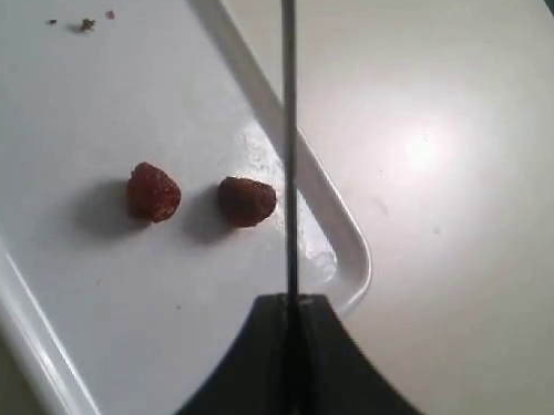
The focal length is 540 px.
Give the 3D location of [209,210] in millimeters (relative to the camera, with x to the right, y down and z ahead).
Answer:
(-34, 2, 280)

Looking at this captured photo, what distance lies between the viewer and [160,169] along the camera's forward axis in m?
0.246

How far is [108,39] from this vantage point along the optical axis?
0.914ft

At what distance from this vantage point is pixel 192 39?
0.314 metres

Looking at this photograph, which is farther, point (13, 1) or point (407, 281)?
point (407, 281)

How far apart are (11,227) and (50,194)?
21 mm

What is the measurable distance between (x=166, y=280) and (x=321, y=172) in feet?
0.402

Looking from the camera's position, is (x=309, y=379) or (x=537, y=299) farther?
(x=537, y=299)

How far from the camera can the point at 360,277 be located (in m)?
0.321

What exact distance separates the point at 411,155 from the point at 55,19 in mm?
259

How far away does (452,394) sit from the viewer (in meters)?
0.343

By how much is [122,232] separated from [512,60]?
49.9 cm

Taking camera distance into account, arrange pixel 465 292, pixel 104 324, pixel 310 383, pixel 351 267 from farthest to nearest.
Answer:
pixel 465 292 → pixel 351 267 → pixel 104 324 → pixel 310 383

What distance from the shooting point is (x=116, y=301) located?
9.26 inches

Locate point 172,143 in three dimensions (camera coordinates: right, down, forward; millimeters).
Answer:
(-54, -33, 280)

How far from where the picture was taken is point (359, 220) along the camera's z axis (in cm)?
35.0

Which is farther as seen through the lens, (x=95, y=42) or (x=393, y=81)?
(x=393, y=81)

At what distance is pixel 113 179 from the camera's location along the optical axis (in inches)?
9.97

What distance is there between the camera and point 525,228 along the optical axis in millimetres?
471

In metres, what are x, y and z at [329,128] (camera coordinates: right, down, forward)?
(0.035, -0.053, 0.364)

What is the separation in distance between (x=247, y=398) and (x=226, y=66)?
0.271 meters

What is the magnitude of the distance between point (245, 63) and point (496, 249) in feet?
0.822

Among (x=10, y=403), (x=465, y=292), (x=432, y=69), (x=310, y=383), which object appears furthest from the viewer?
(x=432, y=69)
